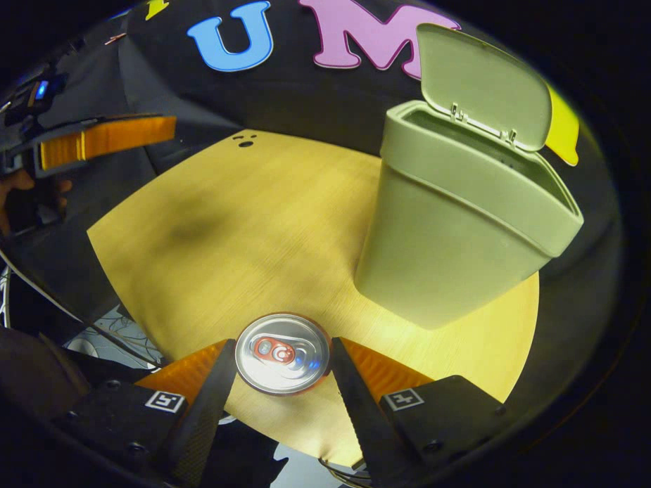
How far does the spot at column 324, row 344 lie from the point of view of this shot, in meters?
0.131m
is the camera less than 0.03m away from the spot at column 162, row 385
No
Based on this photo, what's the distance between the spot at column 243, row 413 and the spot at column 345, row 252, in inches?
12.2in
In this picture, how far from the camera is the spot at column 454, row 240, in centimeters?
16.0cm
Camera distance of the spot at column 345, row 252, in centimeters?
37.6cm
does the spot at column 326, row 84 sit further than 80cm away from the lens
No
